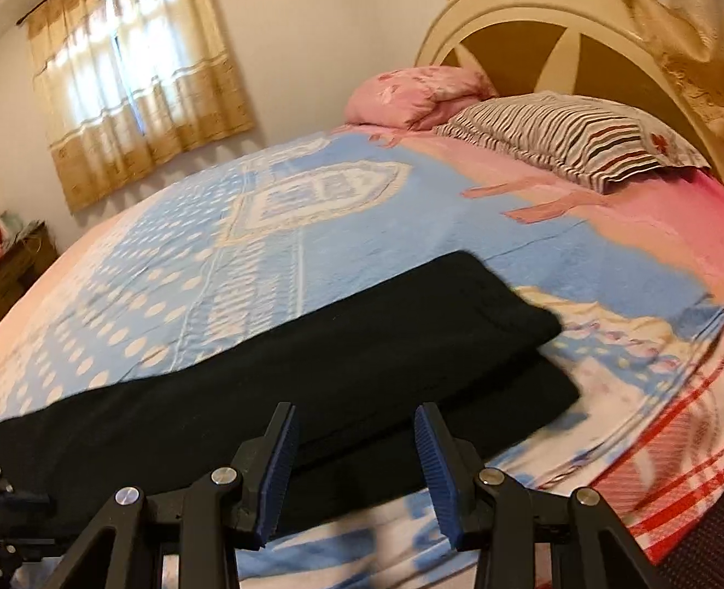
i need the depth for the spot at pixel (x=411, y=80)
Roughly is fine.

Depth: 96 cm.

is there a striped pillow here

yes

